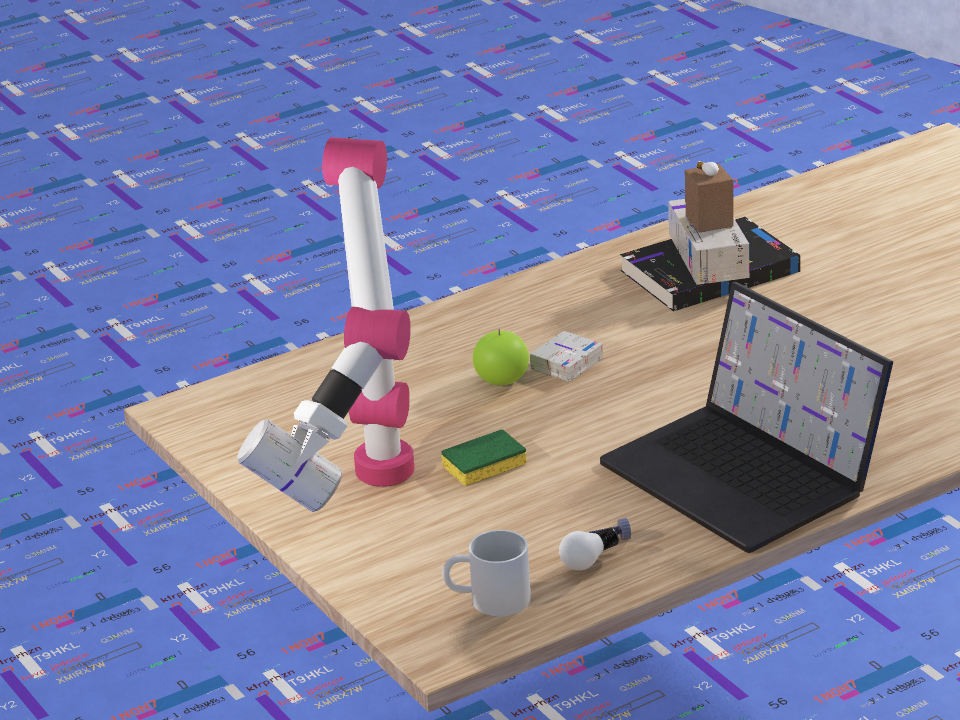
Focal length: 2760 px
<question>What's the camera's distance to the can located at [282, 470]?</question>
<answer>About 3.47 m.</answer>
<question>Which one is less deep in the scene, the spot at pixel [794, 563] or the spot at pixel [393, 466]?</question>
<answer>The spot at pixel [393, 466].</answer>
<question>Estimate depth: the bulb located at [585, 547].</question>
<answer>About 3.64 m.</answer>
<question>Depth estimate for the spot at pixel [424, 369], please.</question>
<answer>About 4.15 m.</answer>
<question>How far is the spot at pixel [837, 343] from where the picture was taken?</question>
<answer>About 3.78 m.</answer>
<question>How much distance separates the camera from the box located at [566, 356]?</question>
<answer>About 4.11 m.</answer>
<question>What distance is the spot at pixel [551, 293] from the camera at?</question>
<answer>About 4.34 m.</answer>
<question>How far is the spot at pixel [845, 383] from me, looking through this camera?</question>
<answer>About 3.78 m.</answer>
